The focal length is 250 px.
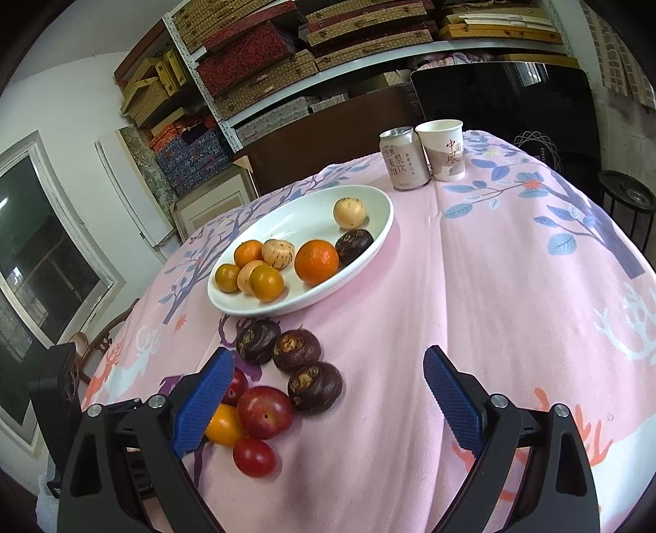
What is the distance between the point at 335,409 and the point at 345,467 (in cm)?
4.4

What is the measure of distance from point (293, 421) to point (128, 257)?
4.864ft

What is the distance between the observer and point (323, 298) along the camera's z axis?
0.830 feet

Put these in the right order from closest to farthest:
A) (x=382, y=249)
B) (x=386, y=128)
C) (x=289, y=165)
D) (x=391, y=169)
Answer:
(x=382, y=249) < (x=391, y=169) < (x=386, y=128) < (x=289, y=165)

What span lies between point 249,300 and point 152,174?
158.3 cm

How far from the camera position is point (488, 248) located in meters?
0.200

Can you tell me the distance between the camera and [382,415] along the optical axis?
0.144 metres

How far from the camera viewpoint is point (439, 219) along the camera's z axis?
269mm

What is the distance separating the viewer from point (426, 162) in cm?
34.0

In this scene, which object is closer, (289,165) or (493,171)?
(493,171)

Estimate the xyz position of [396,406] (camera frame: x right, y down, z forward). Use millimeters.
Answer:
(43, 81, 144)

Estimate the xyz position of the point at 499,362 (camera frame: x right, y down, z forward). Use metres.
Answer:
(0.109, 0.053, 0.129)

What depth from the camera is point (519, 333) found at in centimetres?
13.3

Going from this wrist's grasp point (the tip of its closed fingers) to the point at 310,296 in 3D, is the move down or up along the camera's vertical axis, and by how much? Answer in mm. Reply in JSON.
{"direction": "up", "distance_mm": 23}

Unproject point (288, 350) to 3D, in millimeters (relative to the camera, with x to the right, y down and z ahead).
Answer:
(-33, 56, 195)

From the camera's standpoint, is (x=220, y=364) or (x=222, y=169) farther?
(x=222, y=169)

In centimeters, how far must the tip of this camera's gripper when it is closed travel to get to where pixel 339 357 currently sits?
7.0

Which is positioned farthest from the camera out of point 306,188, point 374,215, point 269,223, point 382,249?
point 306,188

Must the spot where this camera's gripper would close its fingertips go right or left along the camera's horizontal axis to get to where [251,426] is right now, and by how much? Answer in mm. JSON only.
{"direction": "left", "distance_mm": 55}

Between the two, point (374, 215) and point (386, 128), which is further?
point (386, 128)

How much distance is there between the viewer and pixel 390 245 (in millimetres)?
273

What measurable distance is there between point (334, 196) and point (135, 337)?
44.0 cm

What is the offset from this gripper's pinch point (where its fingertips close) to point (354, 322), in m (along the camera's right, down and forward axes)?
(0.020, 0.000, 0.087)

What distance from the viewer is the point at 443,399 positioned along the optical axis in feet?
0.285

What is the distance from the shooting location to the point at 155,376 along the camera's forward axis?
268 mm

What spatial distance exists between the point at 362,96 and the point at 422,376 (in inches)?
44.03

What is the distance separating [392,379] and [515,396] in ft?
0.281
